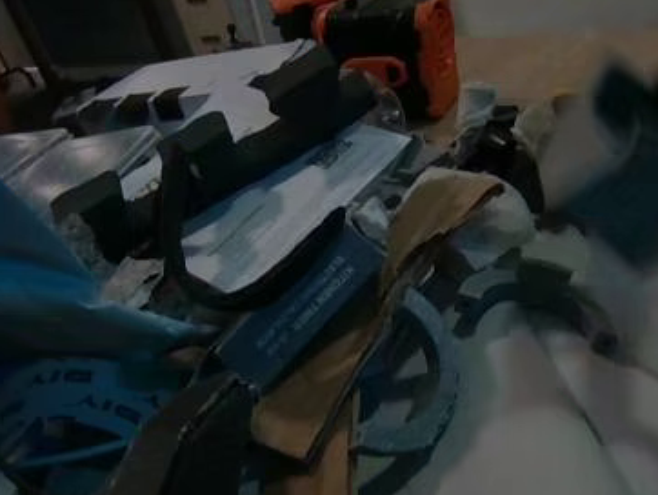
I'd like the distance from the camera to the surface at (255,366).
It's roughly 0.279 metres from the lens.

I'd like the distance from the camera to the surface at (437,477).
It's roughly 0.242 metres from the lens.

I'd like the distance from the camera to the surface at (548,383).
It's roughly 0.258 metres from the lens.

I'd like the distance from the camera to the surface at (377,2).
It's roughly 0.544 metres from the lens.

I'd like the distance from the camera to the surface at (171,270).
It's roughly 0.294 metres from the lens.

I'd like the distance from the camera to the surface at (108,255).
It's roughly 0.337 metres from the lens.

